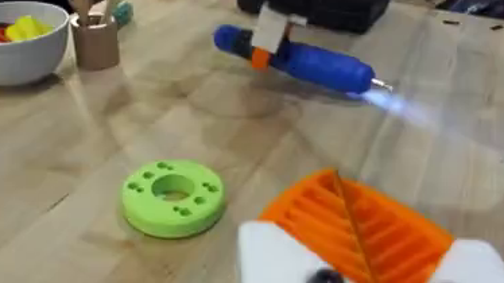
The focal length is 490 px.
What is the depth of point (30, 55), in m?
0.57
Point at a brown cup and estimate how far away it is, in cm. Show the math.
Pixel: (95, 38)
Endpoints: (92, 14), (97, 69)
Size in the image = sqrt((97 - 92)^2 + (69 - 14)^2) = 55 px
True size ≈ 7.1 cm
Depth = focal length * true size / size in the image = 490 * 7.1 / 55 = 63.3 cm
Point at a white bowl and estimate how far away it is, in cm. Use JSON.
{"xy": [8, 64], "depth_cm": 56.3}
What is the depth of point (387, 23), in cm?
82.6
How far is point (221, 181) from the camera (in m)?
0.43
